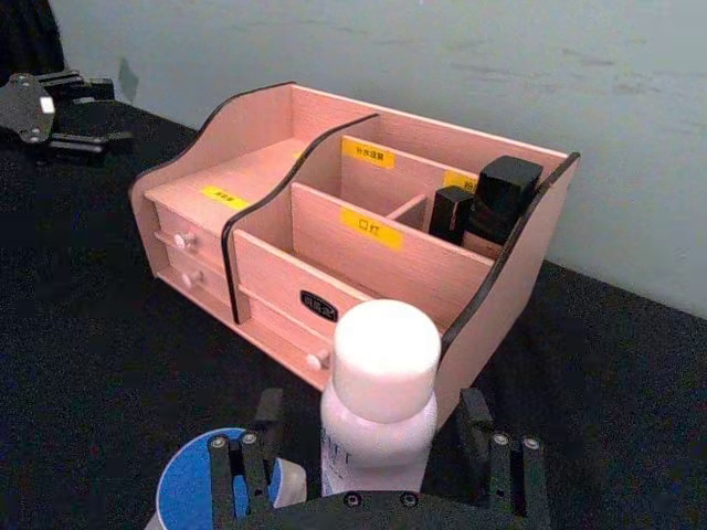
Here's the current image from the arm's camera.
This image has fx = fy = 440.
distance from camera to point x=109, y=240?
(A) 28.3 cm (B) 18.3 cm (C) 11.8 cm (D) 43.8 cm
D
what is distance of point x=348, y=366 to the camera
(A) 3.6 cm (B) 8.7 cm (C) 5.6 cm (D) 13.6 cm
D
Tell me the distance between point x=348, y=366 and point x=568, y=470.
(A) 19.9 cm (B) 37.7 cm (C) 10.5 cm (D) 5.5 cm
A
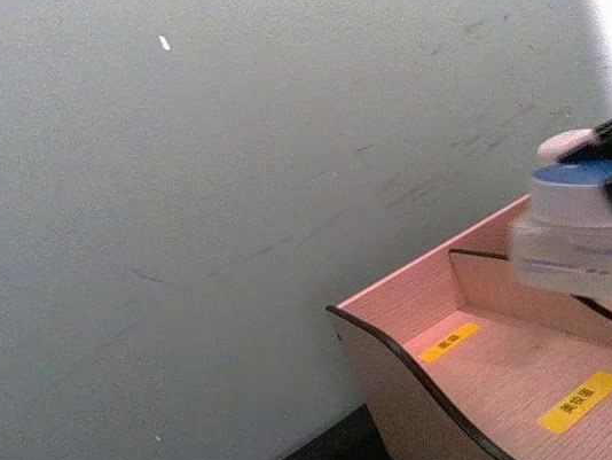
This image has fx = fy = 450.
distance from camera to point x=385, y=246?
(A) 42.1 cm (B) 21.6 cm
A
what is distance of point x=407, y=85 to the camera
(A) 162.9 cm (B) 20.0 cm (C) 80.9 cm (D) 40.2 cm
D
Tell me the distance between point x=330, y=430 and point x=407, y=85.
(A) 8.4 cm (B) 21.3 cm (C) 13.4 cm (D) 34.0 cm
D
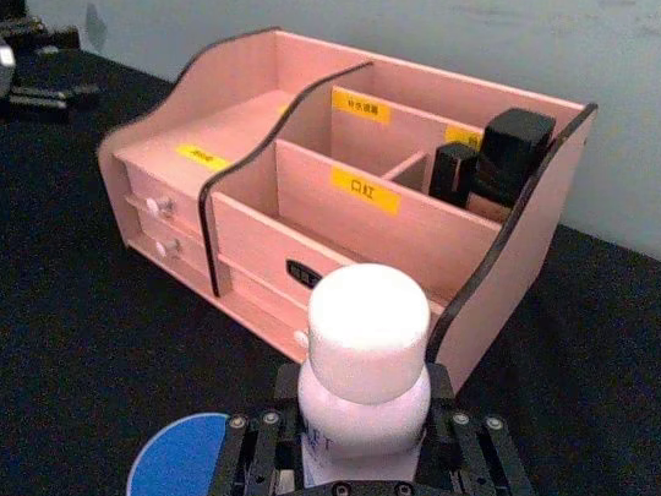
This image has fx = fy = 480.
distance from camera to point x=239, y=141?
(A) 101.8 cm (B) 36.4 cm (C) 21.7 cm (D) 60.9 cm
B
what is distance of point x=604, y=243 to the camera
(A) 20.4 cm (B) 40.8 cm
B
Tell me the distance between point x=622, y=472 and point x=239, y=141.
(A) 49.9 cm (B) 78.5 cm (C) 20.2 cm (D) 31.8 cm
D
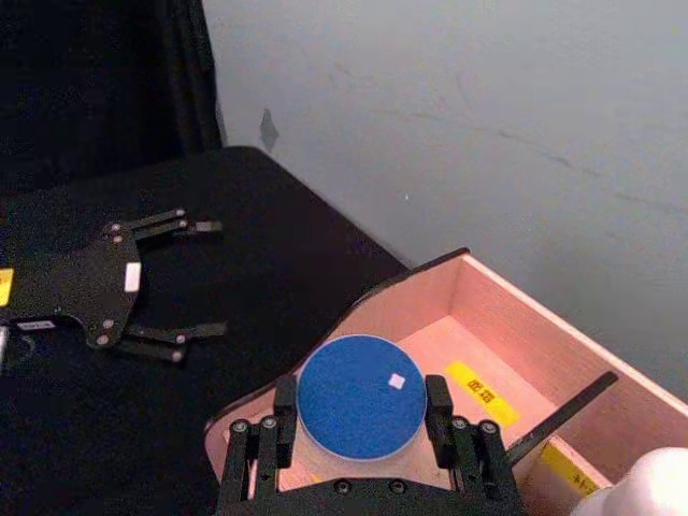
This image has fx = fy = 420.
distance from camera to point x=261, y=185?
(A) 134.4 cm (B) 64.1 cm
B
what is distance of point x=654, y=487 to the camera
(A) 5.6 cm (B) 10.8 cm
B
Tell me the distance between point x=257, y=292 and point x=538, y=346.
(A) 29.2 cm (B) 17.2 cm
A
